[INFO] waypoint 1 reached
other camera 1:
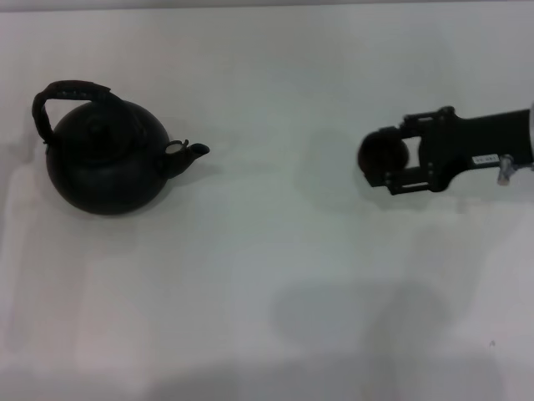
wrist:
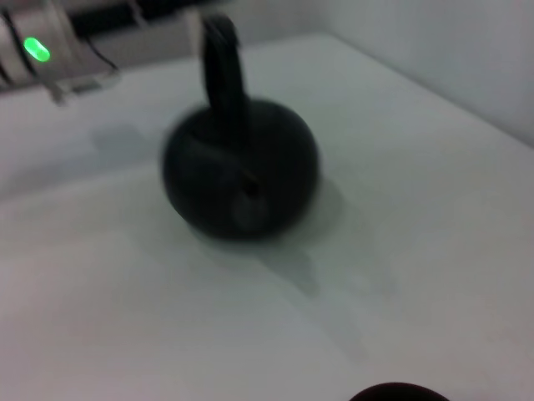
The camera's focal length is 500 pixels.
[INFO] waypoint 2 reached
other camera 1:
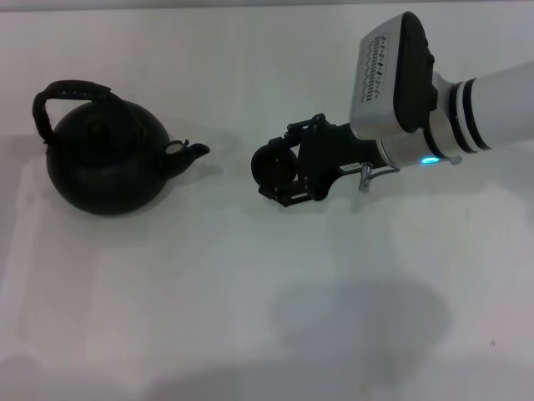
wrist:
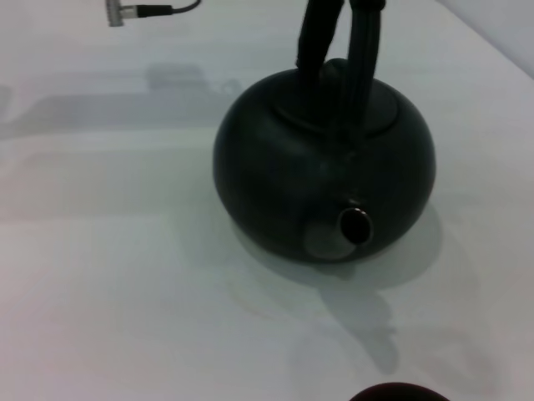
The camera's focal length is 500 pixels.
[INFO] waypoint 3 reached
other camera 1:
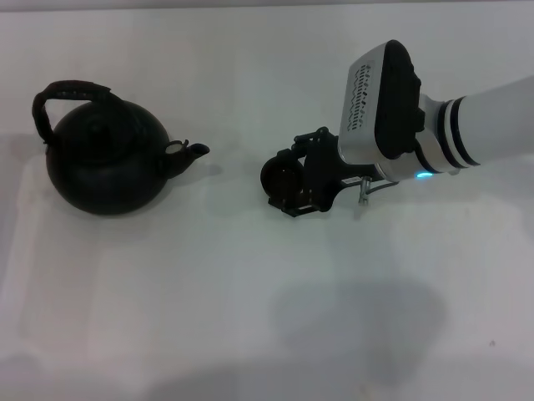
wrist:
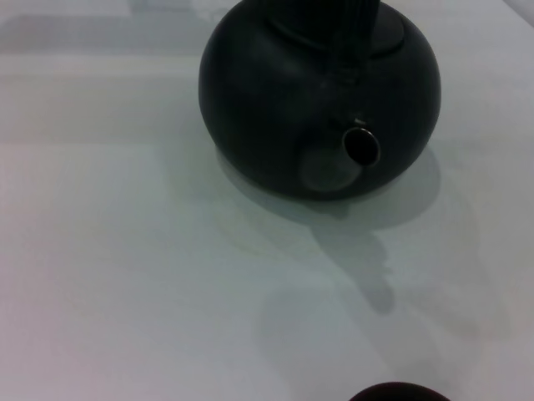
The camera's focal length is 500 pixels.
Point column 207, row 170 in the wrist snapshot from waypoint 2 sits 37.1 centimetres from the camera.
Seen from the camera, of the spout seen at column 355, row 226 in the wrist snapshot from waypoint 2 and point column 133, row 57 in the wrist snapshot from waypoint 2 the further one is point column 133, row 57 in the wrist snapshot from waypoint 2.
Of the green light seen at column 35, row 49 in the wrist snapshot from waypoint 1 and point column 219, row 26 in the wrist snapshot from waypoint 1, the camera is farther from the green light seen at column 35, row 49 in the wrist snapshot from waypoint 1.
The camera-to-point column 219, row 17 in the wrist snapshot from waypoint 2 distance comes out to 58.2 centimetres.
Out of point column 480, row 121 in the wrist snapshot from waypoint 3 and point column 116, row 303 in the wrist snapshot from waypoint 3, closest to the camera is point column 116, row 303 in the wrist snapshot from waypoint 3.
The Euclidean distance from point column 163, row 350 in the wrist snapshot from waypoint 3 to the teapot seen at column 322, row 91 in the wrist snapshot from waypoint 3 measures 13.3 centimetres.
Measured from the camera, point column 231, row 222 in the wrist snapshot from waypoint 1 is 37.7 centimetres away.
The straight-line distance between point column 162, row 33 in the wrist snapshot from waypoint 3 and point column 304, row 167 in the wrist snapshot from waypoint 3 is 22.7 centimetres.
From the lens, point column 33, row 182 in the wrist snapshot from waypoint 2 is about 34.7 centimetres away.
